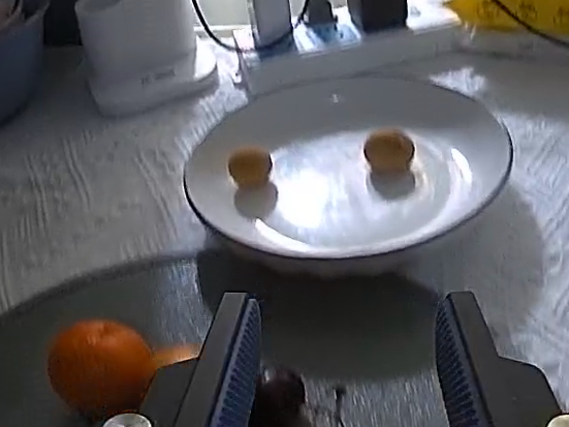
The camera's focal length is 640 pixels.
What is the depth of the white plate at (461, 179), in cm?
34.2
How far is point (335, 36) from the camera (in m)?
0.479
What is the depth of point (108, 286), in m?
0.309
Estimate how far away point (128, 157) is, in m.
0.412
